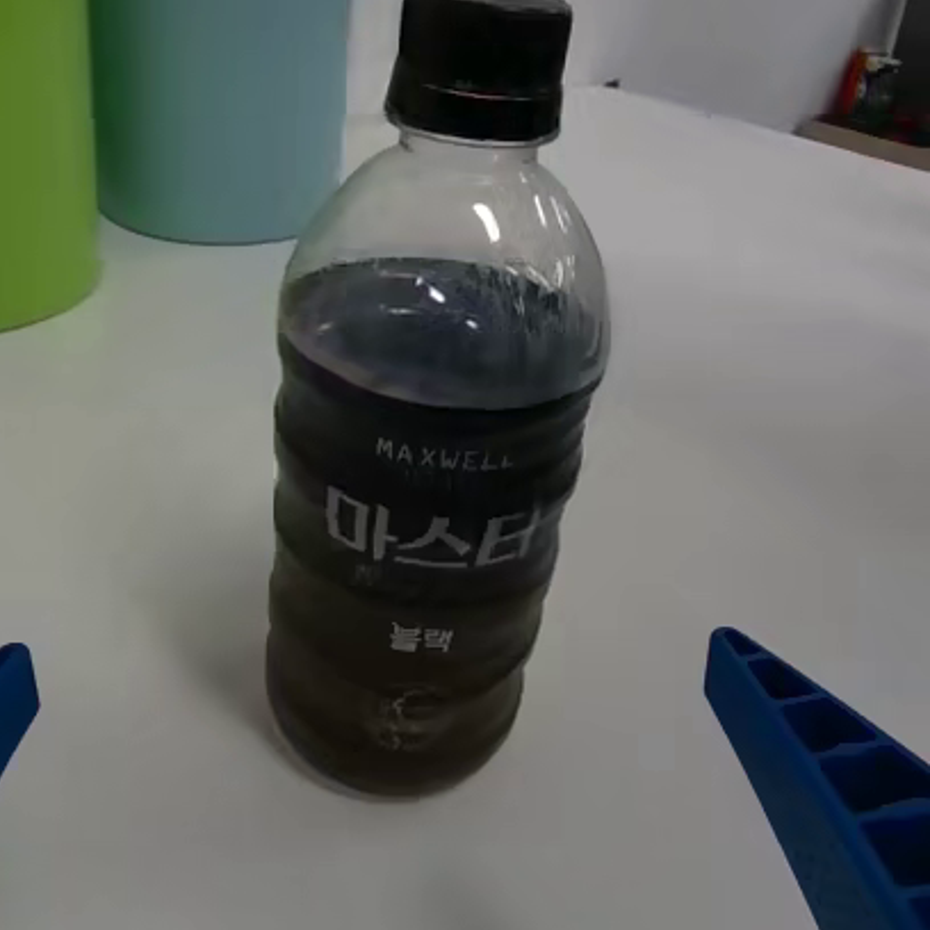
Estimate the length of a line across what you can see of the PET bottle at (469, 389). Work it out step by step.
Physical size: about 6.3 cm
Opposite edges: (279, 383), (593, 394)
Size in the image = sqrt((593 - 279)^2 + (394 - 383)^2) = 314 px
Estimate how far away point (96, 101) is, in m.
0.49
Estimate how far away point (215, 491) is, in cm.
32.6
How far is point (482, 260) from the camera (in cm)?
15.8
